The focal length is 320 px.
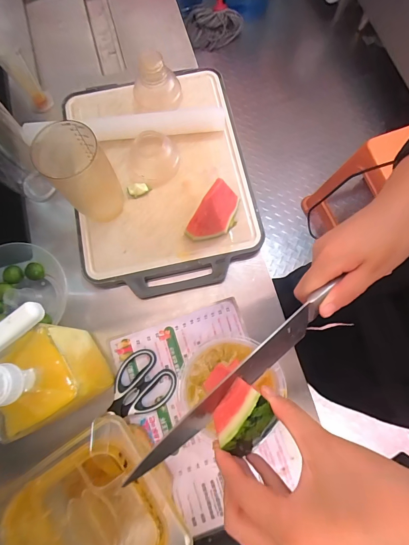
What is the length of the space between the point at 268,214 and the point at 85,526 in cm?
125.6

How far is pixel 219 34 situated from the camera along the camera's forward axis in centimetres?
161.7

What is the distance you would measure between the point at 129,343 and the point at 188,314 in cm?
10.5

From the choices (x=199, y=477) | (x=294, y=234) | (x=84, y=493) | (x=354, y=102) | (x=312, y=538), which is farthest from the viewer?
(x=354, y=102)

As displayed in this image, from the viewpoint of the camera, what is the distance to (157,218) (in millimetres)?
543

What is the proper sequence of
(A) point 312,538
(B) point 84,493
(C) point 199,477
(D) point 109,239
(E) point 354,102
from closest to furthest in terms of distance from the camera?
(A) point 312,538 → (B) point 84,493 → (C) point 199,477 → (D) point 109,239 → (E) point 354,102

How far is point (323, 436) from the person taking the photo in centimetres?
21.9

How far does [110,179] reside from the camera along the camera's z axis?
0.469m

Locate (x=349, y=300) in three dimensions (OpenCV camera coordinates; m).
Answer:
(0.129, 0.025, 0.282)

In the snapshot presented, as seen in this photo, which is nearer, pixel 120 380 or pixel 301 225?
pixel 120 380

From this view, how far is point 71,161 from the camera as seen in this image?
1.546ft

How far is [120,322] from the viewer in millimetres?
521

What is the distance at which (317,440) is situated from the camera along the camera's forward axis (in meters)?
0.217

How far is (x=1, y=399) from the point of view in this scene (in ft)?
0.980

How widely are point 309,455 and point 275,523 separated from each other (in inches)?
1.81

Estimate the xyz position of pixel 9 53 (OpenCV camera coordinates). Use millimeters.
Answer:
(-316, -354, 514)

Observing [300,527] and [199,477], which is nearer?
[300,527]

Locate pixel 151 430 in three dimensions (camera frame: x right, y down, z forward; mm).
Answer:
(-79, 238, 478)

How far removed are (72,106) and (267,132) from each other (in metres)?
1.152

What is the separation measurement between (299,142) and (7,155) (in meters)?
1.341

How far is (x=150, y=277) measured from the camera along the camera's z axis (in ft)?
1.715

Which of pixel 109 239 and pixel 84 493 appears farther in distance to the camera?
pixel 109 239

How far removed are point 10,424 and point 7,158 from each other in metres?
0.371
